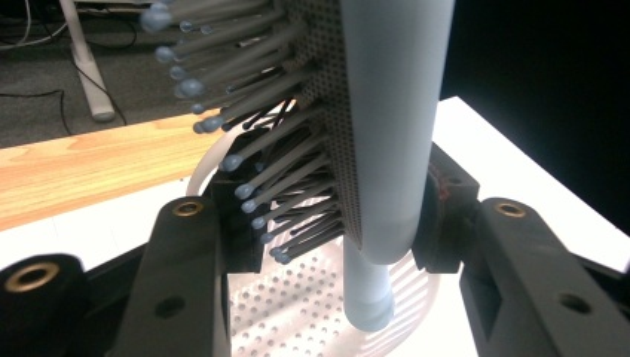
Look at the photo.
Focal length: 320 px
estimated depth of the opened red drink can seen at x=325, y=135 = Not in the image.
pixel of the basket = x=297, y=305
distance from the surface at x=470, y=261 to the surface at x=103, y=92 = 145 cm.
